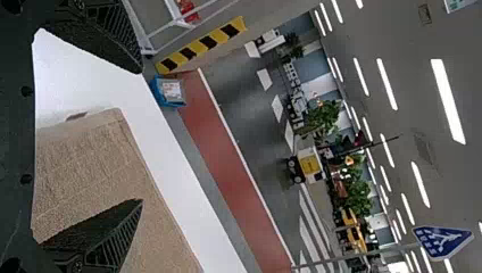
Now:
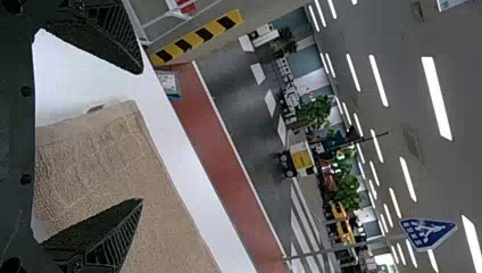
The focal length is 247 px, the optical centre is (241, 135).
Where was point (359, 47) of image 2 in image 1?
[367, 50]
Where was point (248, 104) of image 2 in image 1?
[254, 110]
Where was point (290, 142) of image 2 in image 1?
[298, 148]
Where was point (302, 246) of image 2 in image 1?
[312, 254]
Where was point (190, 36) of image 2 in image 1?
[194, 45]
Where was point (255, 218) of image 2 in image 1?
[262, 226]
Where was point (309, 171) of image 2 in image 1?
[318, 176]
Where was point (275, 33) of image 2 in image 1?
[281, 39]
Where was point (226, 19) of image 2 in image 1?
[230, 27]
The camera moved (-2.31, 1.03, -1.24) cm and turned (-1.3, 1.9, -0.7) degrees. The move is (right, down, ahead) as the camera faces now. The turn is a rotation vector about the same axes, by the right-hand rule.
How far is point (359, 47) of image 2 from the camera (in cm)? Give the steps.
Same point in image 1: (367, 50)
Lens distortion: small
With the camera's turn undone = (367, 50) rotated by (1.3, -1.9, 0.7) degrees = (359, 47)
Disparity in x = 359 - 359 = 0 px, too small to triangulate
Depth by eye ≈ 620.4 cm
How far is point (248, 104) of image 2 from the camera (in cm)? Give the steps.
Same point in image 1: (254, 110)
Lens distortion: small
With the camera's turn undone = (254, 110) rotated by (1.3, -1.9, 0.7) degrees = (246, 104)
Disparity in x = 246 - 248 = -2 px, too small to triangulate
Depth by eye ≈ 474.0 cm
